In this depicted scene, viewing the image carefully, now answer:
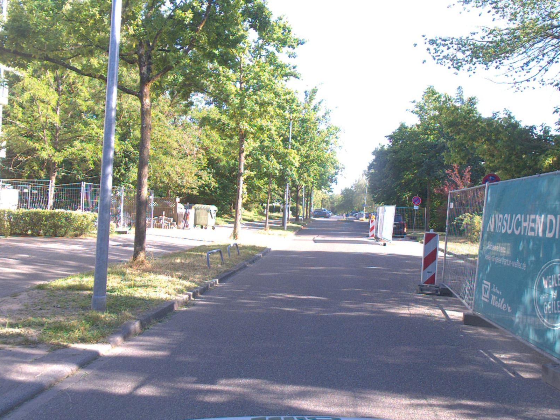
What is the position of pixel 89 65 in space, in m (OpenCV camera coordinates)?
(-3.91, -2.83, 11.50)

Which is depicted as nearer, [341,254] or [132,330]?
[132,330]

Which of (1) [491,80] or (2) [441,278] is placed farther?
(1) [491,80]

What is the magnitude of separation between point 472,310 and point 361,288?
3092 millimetres

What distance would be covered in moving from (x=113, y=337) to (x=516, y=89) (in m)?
14.6

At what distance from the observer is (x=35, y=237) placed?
759 inches

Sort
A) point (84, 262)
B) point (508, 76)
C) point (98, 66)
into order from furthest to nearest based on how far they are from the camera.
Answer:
1. point (508, 76)
2. point (84, 262)
3. point (98, 66)

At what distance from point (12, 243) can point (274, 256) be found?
333 inches

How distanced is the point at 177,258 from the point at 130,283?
218 inches

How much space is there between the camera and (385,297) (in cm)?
1044

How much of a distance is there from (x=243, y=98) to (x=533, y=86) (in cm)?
1147

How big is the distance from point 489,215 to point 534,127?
379 inches

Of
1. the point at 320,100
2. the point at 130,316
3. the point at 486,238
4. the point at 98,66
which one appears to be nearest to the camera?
the point at 130,316

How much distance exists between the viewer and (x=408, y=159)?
48522mm

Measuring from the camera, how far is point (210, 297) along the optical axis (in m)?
10.2

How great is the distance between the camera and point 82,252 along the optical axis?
50.8ft

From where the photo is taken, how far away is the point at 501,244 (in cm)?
747

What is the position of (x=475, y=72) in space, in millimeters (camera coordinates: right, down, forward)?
(5071, -3381, 14745)

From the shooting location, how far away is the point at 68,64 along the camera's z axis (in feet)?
38.4

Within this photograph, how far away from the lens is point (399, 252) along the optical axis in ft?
75.6

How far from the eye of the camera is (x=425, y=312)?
354 inches

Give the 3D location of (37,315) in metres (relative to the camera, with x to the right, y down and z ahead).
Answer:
(-3.12, 1.30, 7.20)

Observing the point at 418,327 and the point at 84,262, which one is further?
the point at 84,262
